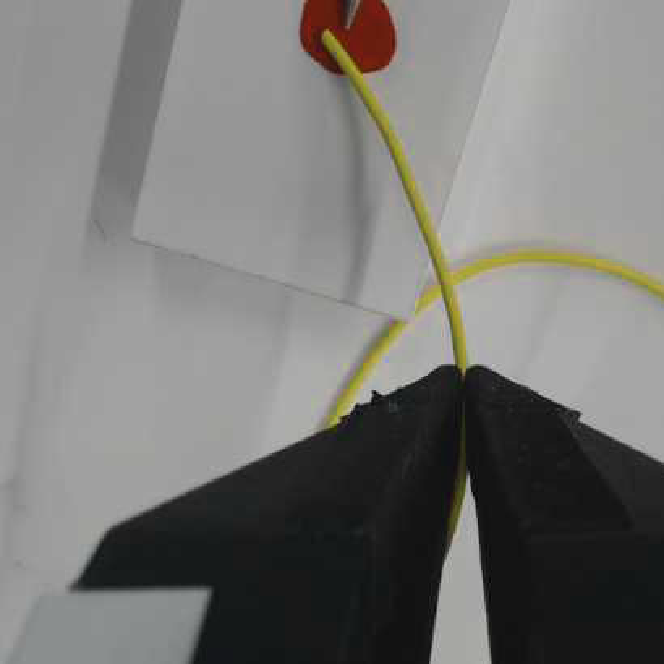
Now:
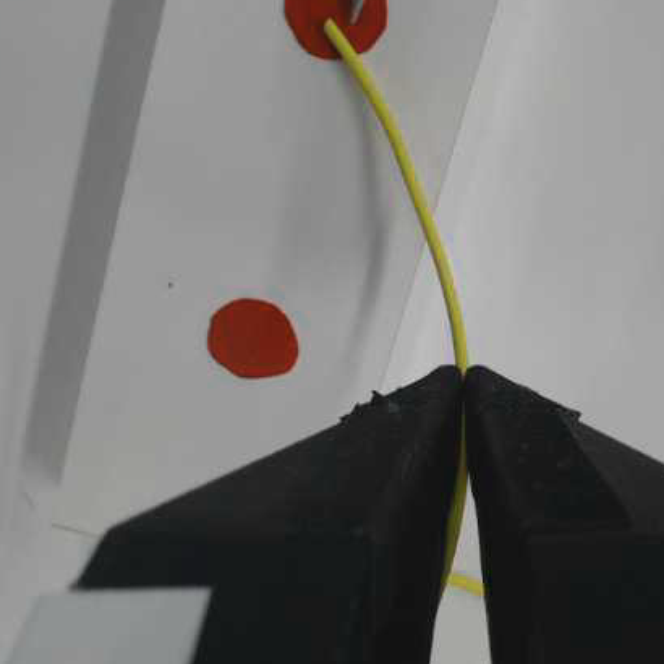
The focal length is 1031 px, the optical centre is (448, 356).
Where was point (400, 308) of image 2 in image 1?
[503, 0]
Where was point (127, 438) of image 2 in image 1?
[212, 141]
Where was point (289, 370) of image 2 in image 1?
[384, 67]
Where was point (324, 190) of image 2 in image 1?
out of view
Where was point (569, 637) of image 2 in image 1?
on the gripper
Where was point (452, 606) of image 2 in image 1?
[537, 363]
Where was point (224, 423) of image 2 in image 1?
[314, 127]
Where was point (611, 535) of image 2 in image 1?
on the gripper
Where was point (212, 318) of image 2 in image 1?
[306, 5]
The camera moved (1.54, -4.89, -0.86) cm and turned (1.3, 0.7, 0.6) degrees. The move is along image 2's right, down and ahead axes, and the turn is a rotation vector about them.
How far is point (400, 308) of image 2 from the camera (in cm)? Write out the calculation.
Same point in image 1: (503, 0)
Lens distortion: small
Without the rotation = (503, 0) rotated by (-1.3, -0.7, -0.6) degrees = (486, 26)
Shift in y = 26 - 308 = -282 px
Pixels from centre = 26 - 356 = -330 px
Depth = (focal length * move down - pixels from centre * move ahead) / shift = (1031 * (-4.89) - (-330) * (-0.86)) / (-282) = (-5041.59 - 283.8) / (-282) = -5325.39 / (-282) = 18.9 cm
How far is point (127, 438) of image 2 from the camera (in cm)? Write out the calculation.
Same point in image 1: (212, 141)
Lens distortion: small
Without the rotation = (212, 141) rotated by (-1.3, -0.7, -0.6) degrees = (198, 167)
Shift in y = 167 - 438 = -271 px
Pixels from centre = 167 - 356 = -189 px
Depth = (focal length * move down - pixels from centre * move ahead) / shift = (1031 * (-4.89) - (-189) * (-0.86)) / (-271) = (-5041.59 - 162.54) / (-271) = -5204.13 / (-271) = 19.2 cm
